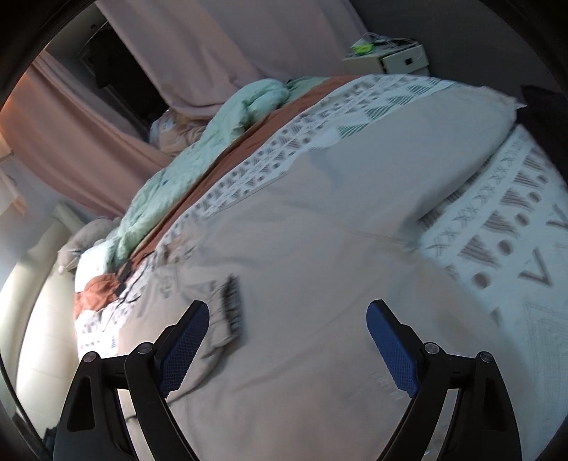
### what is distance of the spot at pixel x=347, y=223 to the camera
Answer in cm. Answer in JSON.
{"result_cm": 25.8}

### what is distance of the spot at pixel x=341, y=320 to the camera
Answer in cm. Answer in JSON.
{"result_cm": 19.3}

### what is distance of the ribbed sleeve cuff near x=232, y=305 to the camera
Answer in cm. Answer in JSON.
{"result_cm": 28.1}

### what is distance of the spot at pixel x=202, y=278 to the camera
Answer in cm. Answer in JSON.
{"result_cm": 37.4}

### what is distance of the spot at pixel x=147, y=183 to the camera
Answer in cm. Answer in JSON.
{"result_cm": 102.6}

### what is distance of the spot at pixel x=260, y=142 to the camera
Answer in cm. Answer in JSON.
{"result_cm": 62.0}

